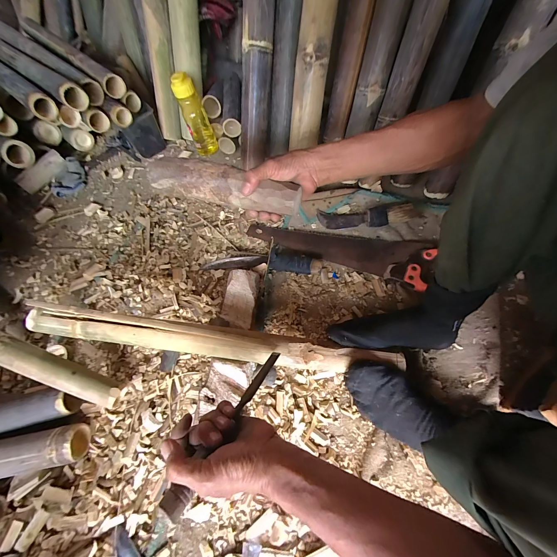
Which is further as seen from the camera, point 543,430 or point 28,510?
point 28,510

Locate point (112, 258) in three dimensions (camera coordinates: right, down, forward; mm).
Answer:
(-433, -51, 662)

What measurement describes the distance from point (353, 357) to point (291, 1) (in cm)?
71.2

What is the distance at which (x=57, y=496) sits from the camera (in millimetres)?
430

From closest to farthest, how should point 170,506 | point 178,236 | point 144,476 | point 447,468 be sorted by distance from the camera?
1. point 447,468
2. point 170,506
3. point 144,476
4. point 178,236

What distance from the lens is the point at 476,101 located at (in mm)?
324

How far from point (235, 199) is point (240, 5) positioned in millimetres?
889

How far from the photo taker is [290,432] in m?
0.45

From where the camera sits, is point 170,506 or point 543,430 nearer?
point 543,430

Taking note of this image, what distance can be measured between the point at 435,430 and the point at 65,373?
0.62 metres

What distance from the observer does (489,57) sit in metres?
0.50

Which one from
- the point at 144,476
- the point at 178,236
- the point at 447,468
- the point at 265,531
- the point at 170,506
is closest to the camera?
the point at 447,468

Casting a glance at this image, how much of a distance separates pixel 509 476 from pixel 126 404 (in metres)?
0.57

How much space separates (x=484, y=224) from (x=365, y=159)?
192 millimetres

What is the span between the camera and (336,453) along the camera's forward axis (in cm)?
44.1

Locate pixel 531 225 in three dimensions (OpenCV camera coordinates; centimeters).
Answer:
(23.8, -5.0, 23.9)

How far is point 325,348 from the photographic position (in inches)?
17.95

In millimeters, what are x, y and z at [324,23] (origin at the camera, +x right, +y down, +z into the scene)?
(88, -489, 488)

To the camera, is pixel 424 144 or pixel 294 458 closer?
pixel 294 458

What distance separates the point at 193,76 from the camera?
733mm

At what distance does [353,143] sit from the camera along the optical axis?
1.264 ft

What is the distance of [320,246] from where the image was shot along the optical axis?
2.078 ft

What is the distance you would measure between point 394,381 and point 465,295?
0.578 feet
